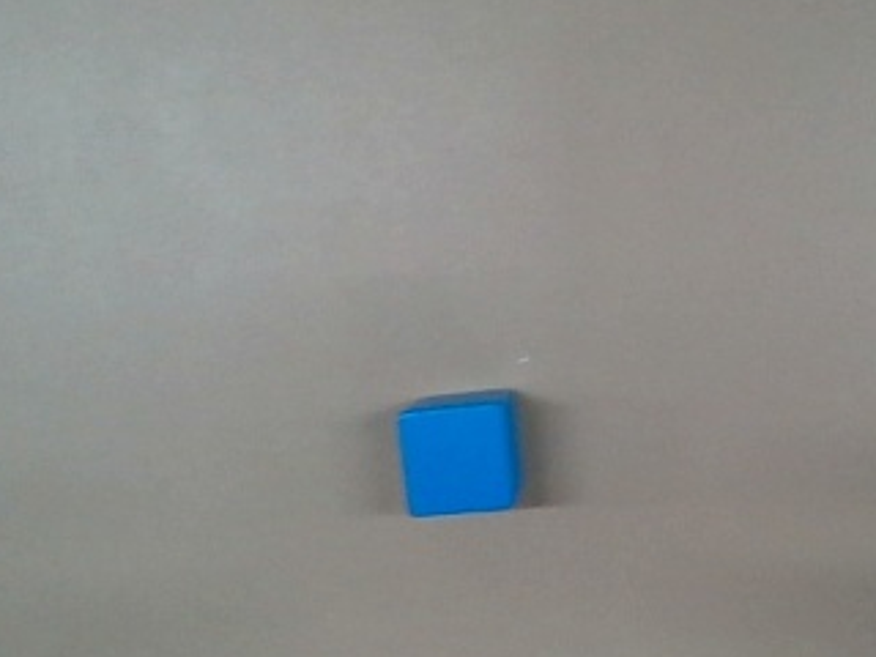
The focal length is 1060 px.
Would you say the blue block at (455,436) is wider than 0.03 meters? (Y/N)
Y
what is distance of the blue block at (455,436) to the camera
(Unit: m)
0.482 meters
